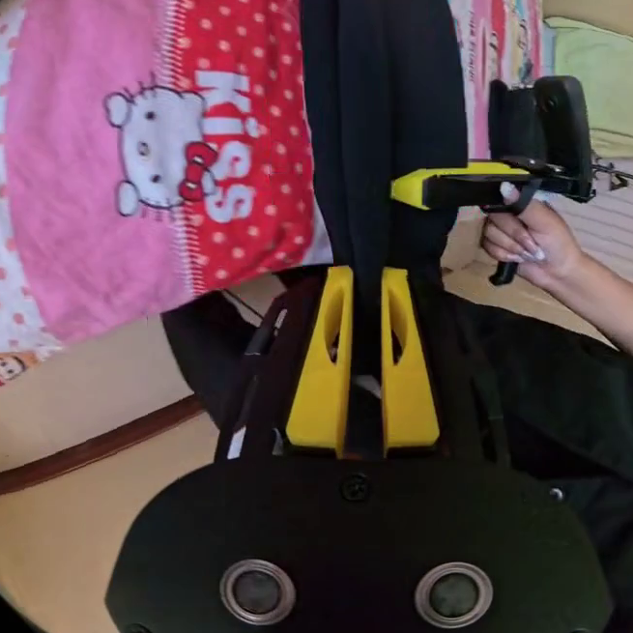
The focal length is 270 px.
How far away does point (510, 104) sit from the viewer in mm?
377

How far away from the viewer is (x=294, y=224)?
0.24 metres

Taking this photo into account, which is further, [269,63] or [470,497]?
[269,63]

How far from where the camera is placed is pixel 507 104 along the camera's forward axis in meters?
0.38

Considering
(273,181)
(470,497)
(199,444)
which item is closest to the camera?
(470,497)

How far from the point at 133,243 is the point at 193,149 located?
0.08 metres

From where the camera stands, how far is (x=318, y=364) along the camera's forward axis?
0.272 ft

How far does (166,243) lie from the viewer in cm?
18.3

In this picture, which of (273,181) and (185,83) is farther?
(273,181)

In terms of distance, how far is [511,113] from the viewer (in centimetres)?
38.6

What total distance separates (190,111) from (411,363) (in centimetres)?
20.3

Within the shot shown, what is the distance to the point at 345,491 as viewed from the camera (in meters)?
0.05

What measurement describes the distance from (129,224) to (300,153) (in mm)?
150

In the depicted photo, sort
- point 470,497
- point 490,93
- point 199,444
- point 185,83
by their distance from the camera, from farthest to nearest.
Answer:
point 199,444
point 490,93
point 185,83
point 470,497

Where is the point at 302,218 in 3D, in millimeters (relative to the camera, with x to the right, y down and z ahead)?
(-15, -90, 243)

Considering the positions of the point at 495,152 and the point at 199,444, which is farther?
the point at 199,444

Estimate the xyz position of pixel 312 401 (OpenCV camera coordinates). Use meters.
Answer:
(-0.002, 0.024, 0.075)

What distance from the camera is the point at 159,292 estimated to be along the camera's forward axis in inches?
8.03

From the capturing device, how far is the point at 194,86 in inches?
5.36

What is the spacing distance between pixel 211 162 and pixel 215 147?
0.039 ft

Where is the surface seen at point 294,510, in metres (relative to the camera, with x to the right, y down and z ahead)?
(-0.006, 0.040, 0.049)

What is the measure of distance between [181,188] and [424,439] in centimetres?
20.1

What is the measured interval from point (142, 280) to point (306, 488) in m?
0.20
